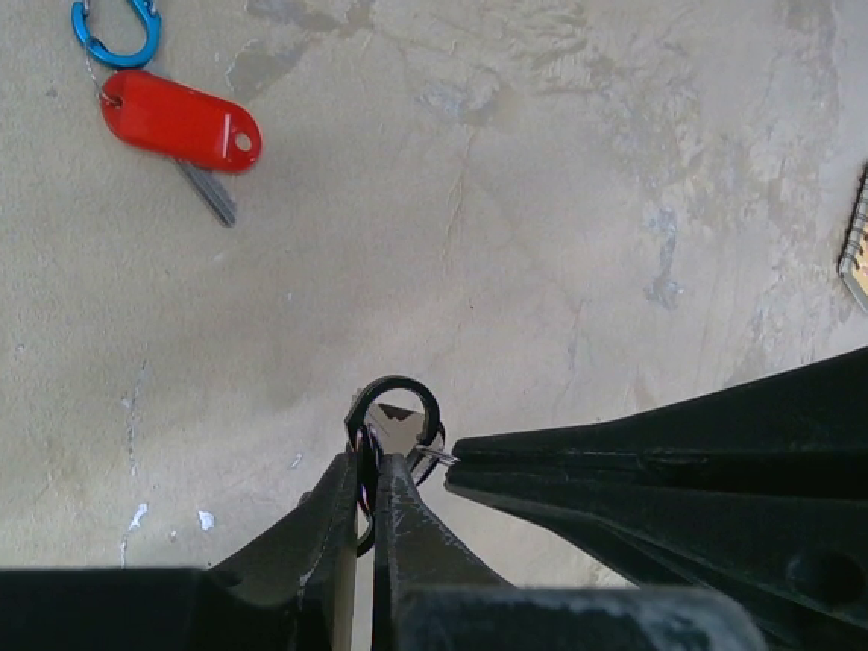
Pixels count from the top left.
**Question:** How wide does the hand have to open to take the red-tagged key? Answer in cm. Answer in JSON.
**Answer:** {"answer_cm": 2.1}

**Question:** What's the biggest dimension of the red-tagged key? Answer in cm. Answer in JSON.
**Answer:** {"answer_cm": 4.7}

